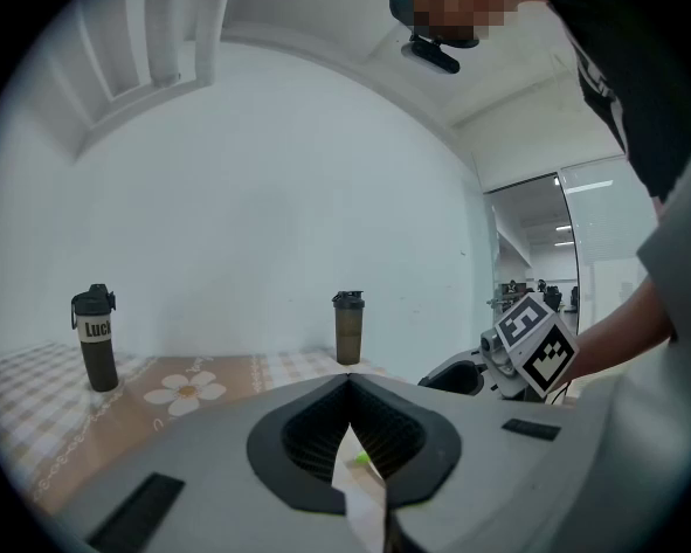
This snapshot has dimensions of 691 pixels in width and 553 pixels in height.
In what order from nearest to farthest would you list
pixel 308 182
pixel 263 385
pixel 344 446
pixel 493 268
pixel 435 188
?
pixel 344 446 < pixel 263 385 < pixel 308 182 < pixel 435 188 < pixel 493 268

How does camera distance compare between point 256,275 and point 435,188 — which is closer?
point 256,275

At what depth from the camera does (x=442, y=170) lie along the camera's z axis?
1187 millimetres

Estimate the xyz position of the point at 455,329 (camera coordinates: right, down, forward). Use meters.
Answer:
(0.792, 0.377, 1.110)

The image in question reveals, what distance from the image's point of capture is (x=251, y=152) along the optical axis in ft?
1.782

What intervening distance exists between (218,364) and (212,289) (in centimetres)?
22.5

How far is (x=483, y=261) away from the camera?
1.454 m

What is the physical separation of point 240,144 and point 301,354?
0.794 meters

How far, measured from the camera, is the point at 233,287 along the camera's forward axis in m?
0.507

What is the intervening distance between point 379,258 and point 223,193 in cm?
66.6

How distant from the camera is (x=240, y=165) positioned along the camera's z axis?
52.4cm

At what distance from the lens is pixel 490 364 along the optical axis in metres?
0.159

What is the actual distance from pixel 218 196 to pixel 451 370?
0.753 metres

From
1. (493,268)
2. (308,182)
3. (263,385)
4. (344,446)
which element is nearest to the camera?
(344,446)

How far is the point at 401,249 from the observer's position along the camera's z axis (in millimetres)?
870

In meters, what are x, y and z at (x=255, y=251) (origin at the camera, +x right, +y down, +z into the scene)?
(-0.297, -0.082, 0.547)

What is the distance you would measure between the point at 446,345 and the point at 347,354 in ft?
2.988

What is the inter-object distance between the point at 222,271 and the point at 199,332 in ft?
0.670

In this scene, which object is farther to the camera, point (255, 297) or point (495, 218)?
point (495, 218)

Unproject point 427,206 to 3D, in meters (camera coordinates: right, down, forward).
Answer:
(0.516, -0.451, 1.018)

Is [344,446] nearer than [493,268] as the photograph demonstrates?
Yes

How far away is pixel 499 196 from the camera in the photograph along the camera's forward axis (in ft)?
5.782

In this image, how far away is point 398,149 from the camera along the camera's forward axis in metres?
0.935
